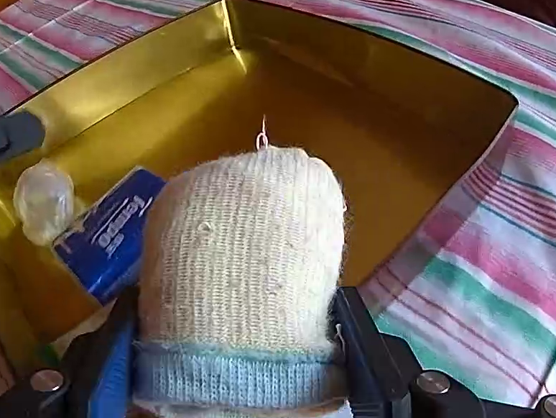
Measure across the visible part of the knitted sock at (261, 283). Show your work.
Real span ~ 4.9 cm
Opposite edges: (140, 283), (336, 284)
Span in the image = sqrt((336 - 140)**2 + (284 - 283)**2) = 196 px
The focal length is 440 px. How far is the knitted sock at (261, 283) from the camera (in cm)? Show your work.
Distance from the camera = focal length * real span / span in the image = 440 * 4.9 / 196 = 11.0 cm
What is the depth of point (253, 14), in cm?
36.3
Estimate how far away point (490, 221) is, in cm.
21.2
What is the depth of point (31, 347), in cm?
18.7
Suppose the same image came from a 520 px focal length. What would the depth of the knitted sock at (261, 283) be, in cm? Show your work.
Distance from the camera = focal length * real span / span in the image = 520 * 4.9 / 196 = 13.0 cm
